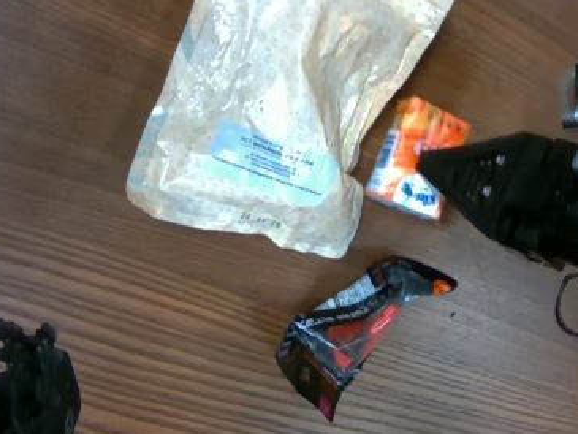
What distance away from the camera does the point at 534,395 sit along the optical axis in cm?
42.9

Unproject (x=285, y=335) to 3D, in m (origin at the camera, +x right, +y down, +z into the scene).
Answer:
(-0.001, 0.078, 0.346)

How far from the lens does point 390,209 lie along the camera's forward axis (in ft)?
1.226

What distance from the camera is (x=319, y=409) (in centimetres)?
34.5

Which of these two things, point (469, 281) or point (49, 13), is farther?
point (469, 281)

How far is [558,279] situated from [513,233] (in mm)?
180

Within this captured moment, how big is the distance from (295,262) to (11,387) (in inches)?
10.91

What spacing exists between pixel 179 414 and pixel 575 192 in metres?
0.280

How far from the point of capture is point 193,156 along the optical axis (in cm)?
30.9

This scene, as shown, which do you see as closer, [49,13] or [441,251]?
[49,13]

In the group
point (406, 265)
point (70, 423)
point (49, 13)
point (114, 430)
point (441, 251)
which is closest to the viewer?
point (70, 423)

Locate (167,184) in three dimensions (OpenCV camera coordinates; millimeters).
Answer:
(-70, -19, 309)

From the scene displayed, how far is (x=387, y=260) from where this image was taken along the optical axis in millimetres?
375

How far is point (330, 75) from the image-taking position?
326 millimetres

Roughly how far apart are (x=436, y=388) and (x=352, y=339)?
107 mm

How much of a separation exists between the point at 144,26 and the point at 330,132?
12.9 cm

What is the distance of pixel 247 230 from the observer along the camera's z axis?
0.333 meters

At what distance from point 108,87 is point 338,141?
14.3 cm

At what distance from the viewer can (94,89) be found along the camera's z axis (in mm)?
312

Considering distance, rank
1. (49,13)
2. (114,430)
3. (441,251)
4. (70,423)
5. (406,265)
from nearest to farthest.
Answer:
(70,423), (49,13), (114,430), (406,265), (441,251)

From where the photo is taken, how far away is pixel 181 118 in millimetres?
311

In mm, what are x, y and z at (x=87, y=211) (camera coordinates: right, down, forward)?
(-118, -4, 317)

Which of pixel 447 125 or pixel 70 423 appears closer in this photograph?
pixel 70 423
